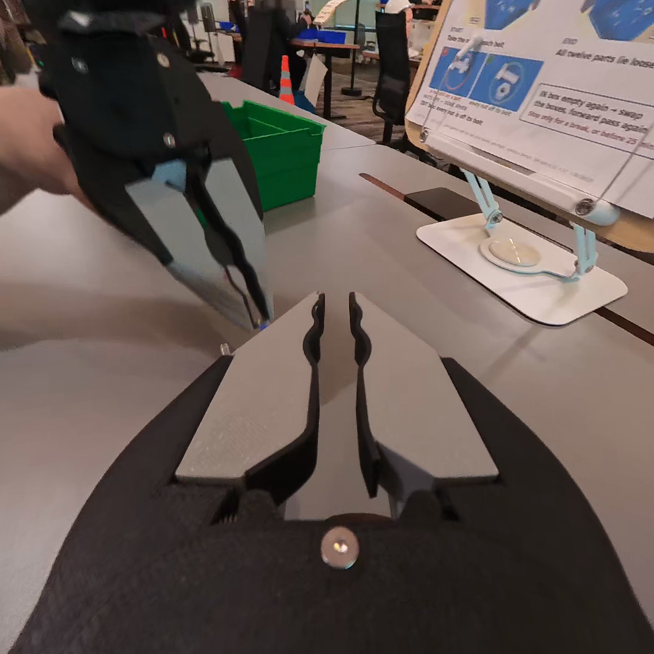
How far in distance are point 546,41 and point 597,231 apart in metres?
0.164

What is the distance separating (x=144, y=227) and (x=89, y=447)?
154 millimetres

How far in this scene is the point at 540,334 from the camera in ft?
1.023

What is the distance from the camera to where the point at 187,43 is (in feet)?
13.563

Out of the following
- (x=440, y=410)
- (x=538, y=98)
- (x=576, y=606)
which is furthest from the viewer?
(x=538, y=98)

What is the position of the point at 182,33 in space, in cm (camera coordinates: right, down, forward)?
(-174.8, -357.5, 399.9)

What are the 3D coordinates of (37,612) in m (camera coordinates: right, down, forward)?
(-0.042, 0.042, 0.049)

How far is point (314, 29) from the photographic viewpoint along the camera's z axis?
3.785 m

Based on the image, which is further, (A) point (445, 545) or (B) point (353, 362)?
(B) point (353, 362)

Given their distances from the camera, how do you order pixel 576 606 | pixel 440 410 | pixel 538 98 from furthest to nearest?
1. pixel 538 98
2. pixel 440 410
3. pixel 576 606

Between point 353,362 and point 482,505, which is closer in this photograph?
point 482,505

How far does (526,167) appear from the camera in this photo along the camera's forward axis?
272 millimetres

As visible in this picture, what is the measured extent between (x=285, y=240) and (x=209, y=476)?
38.9cm

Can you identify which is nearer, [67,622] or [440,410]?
[67,622]

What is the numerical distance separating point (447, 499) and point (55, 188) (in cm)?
25.0

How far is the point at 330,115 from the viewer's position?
4.328m

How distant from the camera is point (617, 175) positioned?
0.728ft

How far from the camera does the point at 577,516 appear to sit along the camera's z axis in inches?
2.21

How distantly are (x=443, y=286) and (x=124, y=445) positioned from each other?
330 mm

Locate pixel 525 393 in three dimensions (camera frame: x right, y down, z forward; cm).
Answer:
(16.4, 5.5, 26.0)

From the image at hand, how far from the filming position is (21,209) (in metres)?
0.458

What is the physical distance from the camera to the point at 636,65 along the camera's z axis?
0.695 ft

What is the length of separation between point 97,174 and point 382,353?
0.162 metres
